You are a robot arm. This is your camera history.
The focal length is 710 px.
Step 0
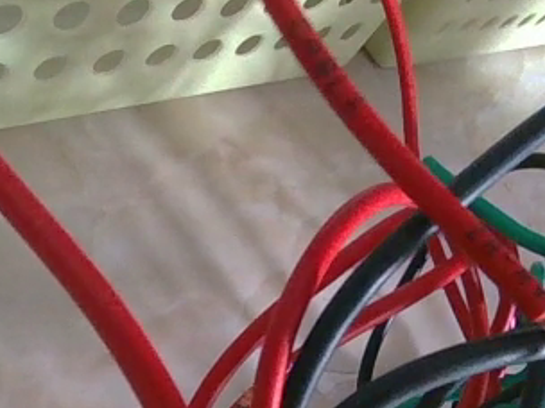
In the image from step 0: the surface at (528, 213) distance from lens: 25.7 centimetres
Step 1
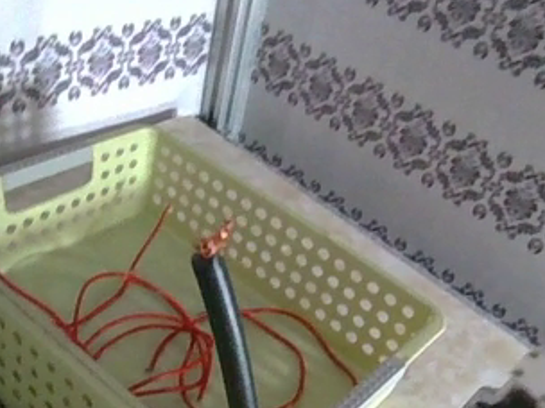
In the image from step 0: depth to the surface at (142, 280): 16.3 centimetres
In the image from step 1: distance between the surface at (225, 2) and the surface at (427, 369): 44.7 centimetres
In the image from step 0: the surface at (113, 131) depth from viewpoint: 18.6 centimetres
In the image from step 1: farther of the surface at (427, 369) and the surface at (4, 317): the surface at (427, 369)
